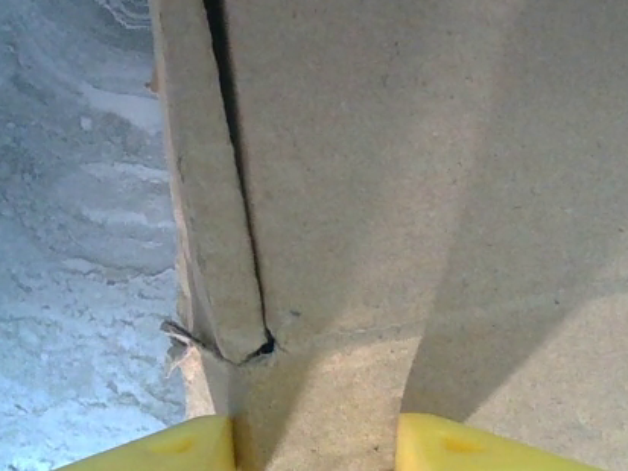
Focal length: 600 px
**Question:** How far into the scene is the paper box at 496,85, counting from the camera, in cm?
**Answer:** 8.3 centimeters from the camera.

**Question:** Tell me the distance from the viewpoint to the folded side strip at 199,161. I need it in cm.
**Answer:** Somewhere near 7.7 centimeters.

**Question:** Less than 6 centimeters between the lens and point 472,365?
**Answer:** no

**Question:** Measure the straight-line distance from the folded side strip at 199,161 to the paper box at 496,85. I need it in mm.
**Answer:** It's about 42 millimeters.

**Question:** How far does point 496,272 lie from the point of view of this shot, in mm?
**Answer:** Approximately 91 millimeters.

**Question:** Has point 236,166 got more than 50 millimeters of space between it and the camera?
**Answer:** yes

